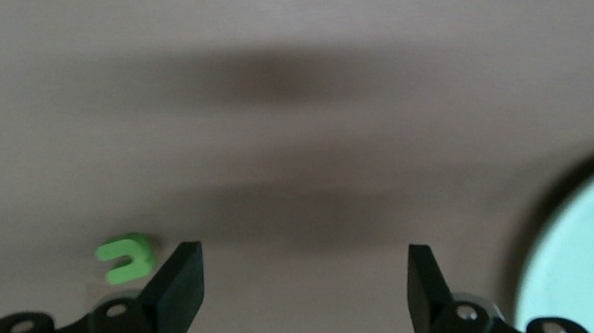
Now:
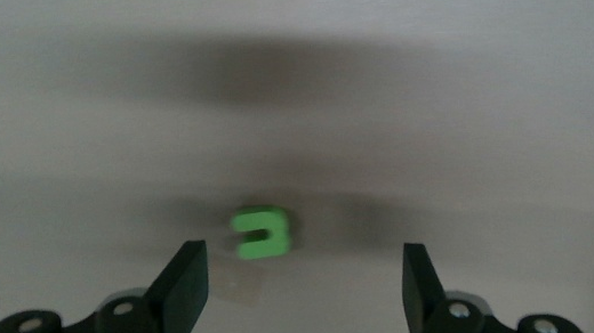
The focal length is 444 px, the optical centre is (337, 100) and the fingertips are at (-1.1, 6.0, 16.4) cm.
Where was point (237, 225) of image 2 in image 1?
[99, 254]
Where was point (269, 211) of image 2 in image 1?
[130, 238]
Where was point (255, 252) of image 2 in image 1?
[121, 277]
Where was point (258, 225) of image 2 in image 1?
[119, 252]
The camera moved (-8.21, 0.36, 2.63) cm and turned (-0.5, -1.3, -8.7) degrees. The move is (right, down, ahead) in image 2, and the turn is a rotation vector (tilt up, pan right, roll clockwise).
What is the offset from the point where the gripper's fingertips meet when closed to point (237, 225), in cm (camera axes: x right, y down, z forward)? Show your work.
Same point in image 1: (99, 254)
Lens distortion: small
With the camera's turn undone = (99, 254) rotated by (0.5, 1.3, 8.7) degrees = (93, 211)
Disparity in x = 93 − 237 = -144 px
Pixels from centre = 93 − 337 = -244 px
Depth = (focal length × move right − pixels from centre × move ahead) / disparity = (444 × (-8.21) − (-244) × 2.63) / (-144) = (-3645.24 − (-641.72)) / (-144) = -3003.52 / (-144) = 20.9 cm
Right of the camera = (x − centre x) × depth / focal length = (237 − 337) × 20.9 / 444 = -4.7 cm
Down from the camera = (y − centre y) × depth / focal length = (225 − 100) × 20.9 / 444 = 5.9 cm
Offset = (right, down, depth) − fingertips = (-4.7, 5.9, 20.9) − (-1.1, 6.0, 16.4) = (-3.6, -0.1, 4.5) cm
Between the fingers? no
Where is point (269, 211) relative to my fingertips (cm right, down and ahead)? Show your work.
Same point in image 1: (130, 238)
Lens distortion: small
With the camera's turn undone = (130, 238) rotated by (0.5, 1.3, 8.7) degrees = (125, 201)
Disparity in x = 125 − 269 = -144 px
Pixels from centre = 125 − 337 = -212 px
Depth = (focal length × move right − pixels from centre × move ahead) / disparity = (444 × (-8.21) − (-212) × 2.63) / (-144) = (-3645.24 − (-557.56)) / (-144) = -3087.68 / (-144) = 21.4 cm
Right of the camera = (x − centre x) × depth / focal length = (269 − 337) × 21.4 / 444 = -3.3 cm
Down from the camera = (y − centre y) × depth / focal length = (211 − 100) × 21.4 / 444 = 5.3 cm
Offset = (right, down, depth) − fingertips = (-3.3, 5.3, 21.4) − (-1.1, 6.0, 16.4) = (-2.2, -0.7, 5.0) cm
Between the fingers? no
